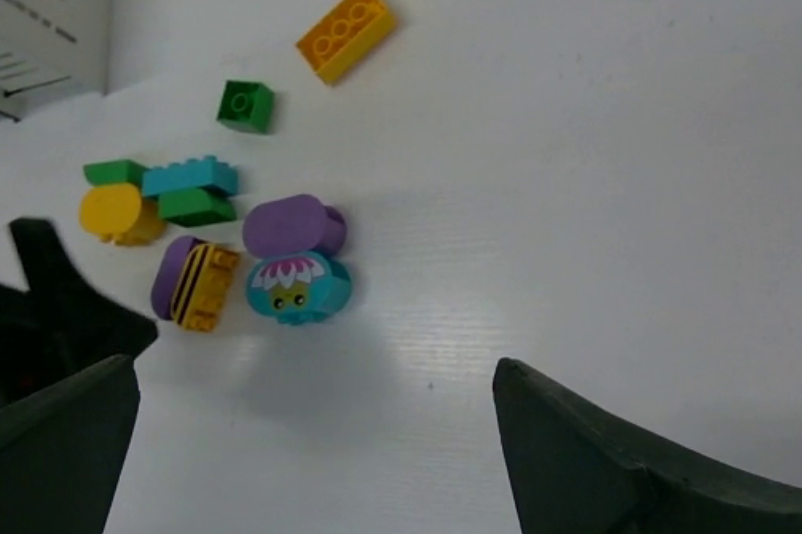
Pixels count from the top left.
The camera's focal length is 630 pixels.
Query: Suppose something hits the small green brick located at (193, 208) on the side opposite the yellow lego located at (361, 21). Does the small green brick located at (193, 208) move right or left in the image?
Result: Right.
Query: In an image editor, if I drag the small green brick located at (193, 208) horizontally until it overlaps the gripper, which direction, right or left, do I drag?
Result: Right.
